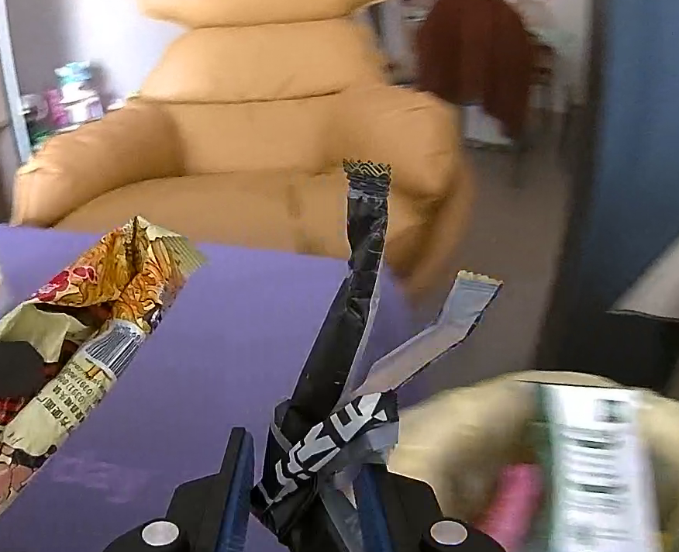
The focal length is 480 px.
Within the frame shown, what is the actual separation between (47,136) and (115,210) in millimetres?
1588

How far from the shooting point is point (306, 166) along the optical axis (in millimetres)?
978

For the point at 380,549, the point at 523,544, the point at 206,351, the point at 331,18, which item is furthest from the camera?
the point at 331,18

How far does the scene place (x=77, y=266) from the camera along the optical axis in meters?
0.15

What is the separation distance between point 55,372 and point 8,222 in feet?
7.23

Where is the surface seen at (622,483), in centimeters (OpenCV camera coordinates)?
(14.6, 9.9, 19.5)

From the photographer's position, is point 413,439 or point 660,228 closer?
point 413,439

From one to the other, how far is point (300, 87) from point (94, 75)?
1.83 m

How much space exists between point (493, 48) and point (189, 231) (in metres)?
1.68

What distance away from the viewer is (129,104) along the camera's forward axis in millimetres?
922

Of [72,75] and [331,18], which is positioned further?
[72,75]

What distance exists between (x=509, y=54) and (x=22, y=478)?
2121 millimetres

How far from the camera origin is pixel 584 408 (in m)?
0.23

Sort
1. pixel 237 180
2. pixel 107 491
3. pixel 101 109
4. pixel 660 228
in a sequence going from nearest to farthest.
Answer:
pixel 107 491
pixel 660 228
pixel 237 180
pixel 101 109

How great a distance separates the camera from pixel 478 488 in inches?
9.89

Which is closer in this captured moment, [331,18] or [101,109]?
[331,18]

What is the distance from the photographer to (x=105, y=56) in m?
2.22

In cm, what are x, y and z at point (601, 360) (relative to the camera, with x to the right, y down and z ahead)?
(33.9, 10.0, 54.5)

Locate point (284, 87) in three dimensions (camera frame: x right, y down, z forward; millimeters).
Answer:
(-118, -428, 1027)

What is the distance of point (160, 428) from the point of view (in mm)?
279

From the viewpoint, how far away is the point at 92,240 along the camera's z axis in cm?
50.0

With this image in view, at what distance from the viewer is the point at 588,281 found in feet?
1.69

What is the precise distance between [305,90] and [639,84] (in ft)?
2.52
